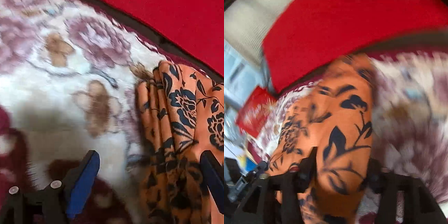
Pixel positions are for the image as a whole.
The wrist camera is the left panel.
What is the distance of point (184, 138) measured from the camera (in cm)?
11.3

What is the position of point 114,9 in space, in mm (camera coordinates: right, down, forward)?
(-8, -262, 349)

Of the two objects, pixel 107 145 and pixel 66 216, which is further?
pixel 107 145

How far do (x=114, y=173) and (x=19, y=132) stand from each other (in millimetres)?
91

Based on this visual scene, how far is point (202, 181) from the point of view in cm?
8.4

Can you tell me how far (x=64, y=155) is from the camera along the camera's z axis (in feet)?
0.41

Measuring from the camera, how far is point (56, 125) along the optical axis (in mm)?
135

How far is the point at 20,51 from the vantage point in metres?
0.15

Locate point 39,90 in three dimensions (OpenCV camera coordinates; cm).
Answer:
(-7.2, -2.0, 14.3)

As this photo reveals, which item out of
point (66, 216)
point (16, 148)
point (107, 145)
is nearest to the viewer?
point (66, 216)

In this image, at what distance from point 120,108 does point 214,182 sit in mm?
138

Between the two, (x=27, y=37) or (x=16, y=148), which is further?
(x=27, y=37)

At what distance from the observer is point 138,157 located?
0.527 feet

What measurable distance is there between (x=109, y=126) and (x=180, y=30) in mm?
352

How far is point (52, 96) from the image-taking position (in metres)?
0.15

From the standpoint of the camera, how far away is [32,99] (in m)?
0.14

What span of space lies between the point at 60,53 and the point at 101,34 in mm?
106
